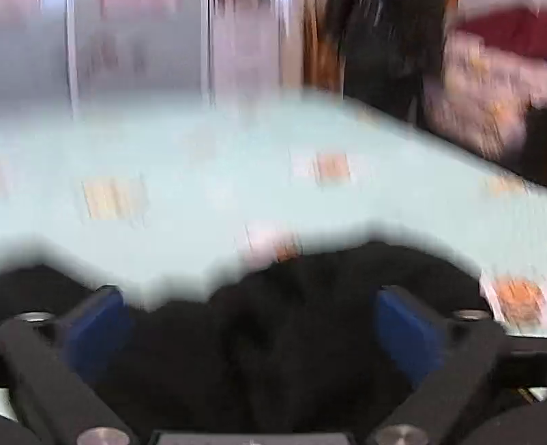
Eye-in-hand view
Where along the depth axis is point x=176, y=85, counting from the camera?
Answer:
2.381 meters
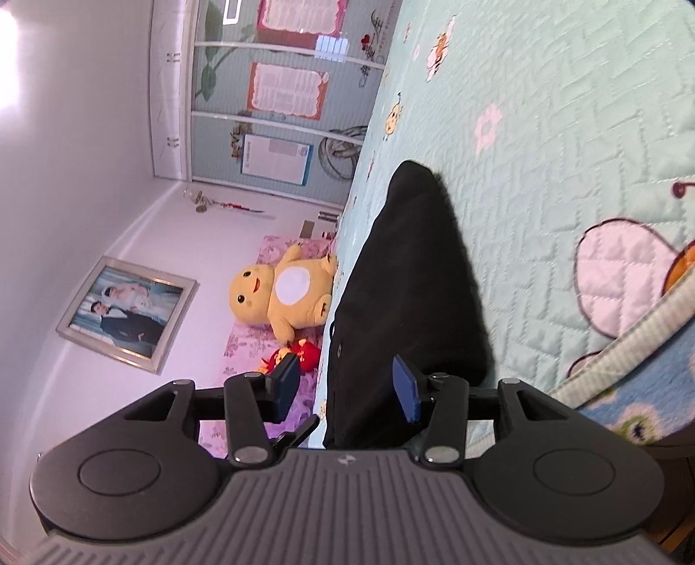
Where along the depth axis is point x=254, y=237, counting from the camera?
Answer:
2.486 meters
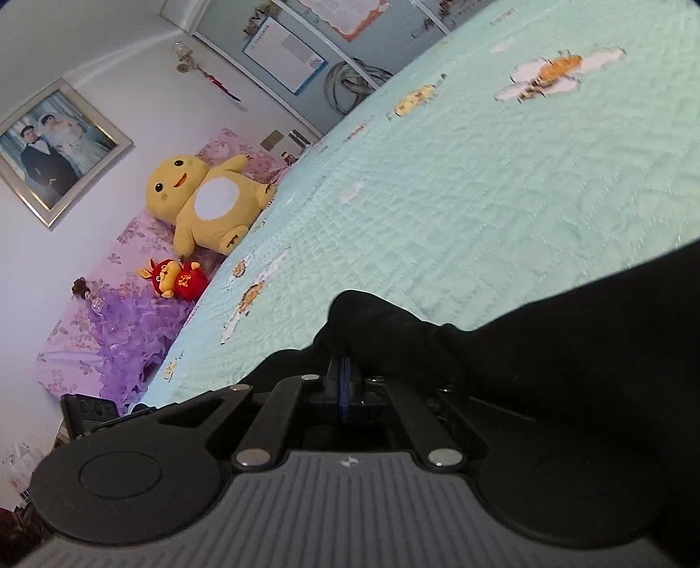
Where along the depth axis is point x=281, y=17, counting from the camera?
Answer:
1.680 meters
